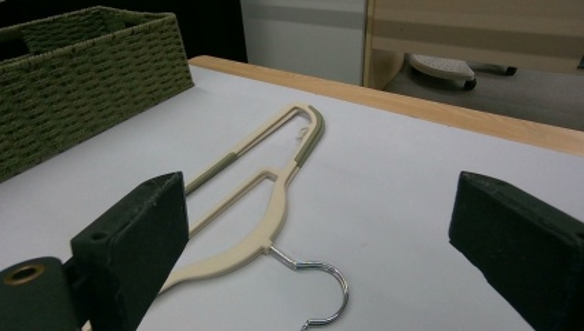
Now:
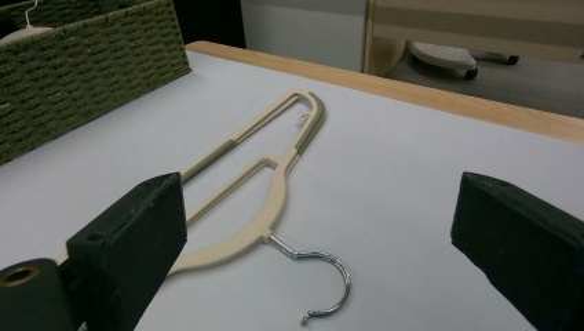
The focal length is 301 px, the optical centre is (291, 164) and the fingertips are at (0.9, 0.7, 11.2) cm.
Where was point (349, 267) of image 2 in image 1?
[347, 276]
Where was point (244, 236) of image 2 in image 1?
[245, 247]
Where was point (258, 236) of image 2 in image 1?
[258, 247]
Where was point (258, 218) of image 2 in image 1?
[258, 229]
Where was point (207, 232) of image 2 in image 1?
[208, 243]
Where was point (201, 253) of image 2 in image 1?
[203, 263]
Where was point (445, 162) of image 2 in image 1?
[441, 173]
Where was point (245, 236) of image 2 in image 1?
[246, 247]
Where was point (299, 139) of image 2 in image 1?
[299, 152]
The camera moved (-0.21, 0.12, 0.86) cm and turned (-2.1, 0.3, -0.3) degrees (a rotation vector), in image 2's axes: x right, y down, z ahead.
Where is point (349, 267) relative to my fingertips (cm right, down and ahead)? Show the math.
In image 1: (347, 276)
Lens distortion: small
Without the rotation = (347, 276) rotated by (2.1, -0.3, 0.3) degrees = (344, 264)
Parallax in x = 344 - 349 = -5 px, too small to triangulate
Depth by eye ≈ 22.6 cm
Right of the camera = (x - centre x) × depth / focal length = (349 - 291) × 22.6 / 301 = 4.4 cm
Down from the camera = (y - centre y) × depth / focal length = (267 - 164) × 22.6 / 301 = 7.7 cm
From the fingertips = (right, down, depth) - fingertips = (4.4, 7.7, 22.6) - (0.9, 0.7, 11.2) = (3.5, 7.0, 11.4) cm
Between the fingers? no
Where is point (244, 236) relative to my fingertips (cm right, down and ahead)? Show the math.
In image 1: (245, 247)
Lens distortion: small
Without the rotation = (245, 247) rotated by (2.1, -0.3, 0.3) degrees = (243, 235)
Parallax in x = 243 - 244 = -1 px, too small to triangulate
Depth by eye ≈ 24.7 cm
Right of the camera = (x - centre x) × depth / focal length = (244 - 291) × 24.7 / 301 = -3.9 cm
Down from the camera = (y - centre y) × depth / focal length = (236 - 164) × 24.7 / 301 = 5.9 cm
From the fingertips = (right, down, depth) - fingertips = (-3.9, 5.9, 24.7) - (0.9, 0.7, 11.2) = (-4.8, 5.2, 13.5) cm
Between the fingers? no
